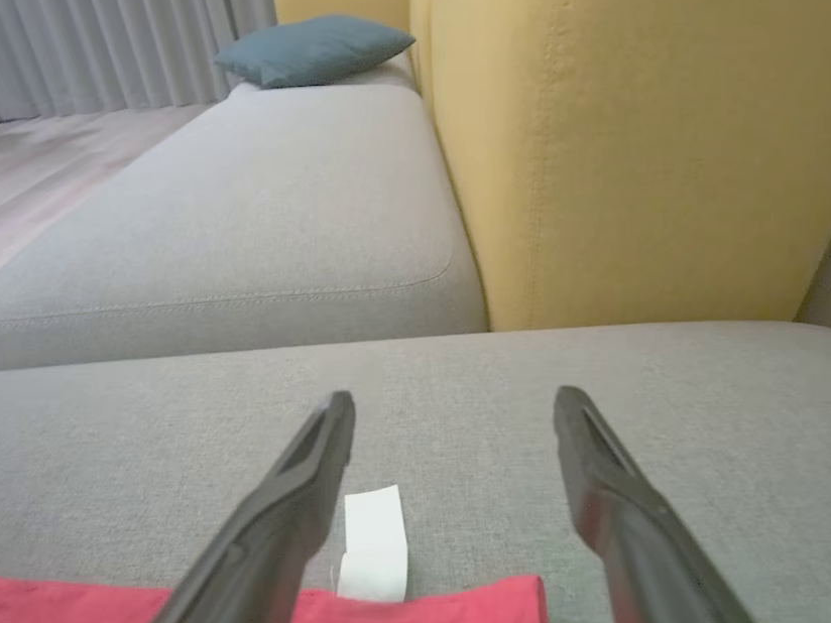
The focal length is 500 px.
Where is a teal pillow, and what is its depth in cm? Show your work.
Pixel: (310, 51)
Edge pixels: (227, 69), (407, 33)
Size in pixels = √((407 − 227)² + (69 − 33)²) = 184 px
Physical size ≈ 53.6 cm
Distance from the camera = focal length × physical size ÷ size in pixels = 500 × 53.6 ÷ 184 = 145.7 cm
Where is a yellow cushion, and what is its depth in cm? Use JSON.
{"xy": [664, 90], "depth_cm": 35.0}
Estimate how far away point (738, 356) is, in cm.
33.9
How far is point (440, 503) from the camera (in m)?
0.230
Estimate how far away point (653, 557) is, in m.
0.070
